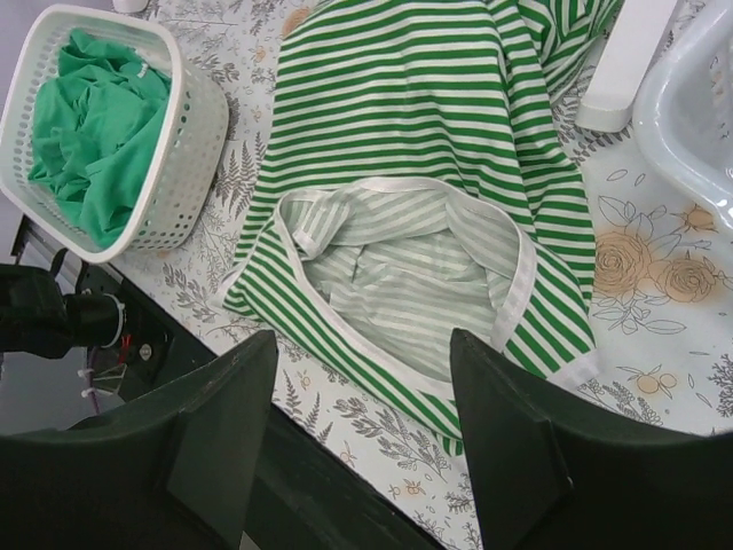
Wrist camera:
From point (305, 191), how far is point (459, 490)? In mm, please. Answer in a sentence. The segment joining point (305, 191) and point (459, 490) has a length of 271 mm.
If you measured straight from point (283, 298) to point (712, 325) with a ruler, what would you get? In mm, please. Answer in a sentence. The 3D distance between point (283, 298) and point (712, 325) comes to 301 mm.
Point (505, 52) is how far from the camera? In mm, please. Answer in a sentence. The photo places point (505, 52) at a depth of 277 mm.
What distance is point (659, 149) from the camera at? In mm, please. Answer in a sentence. Measured from the camera, point (659, 149) is 190 mm away.
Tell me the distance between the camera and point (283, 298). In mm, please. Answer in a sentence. Seen from the camera, point (283, 298) lies at a depth of 386 mm.
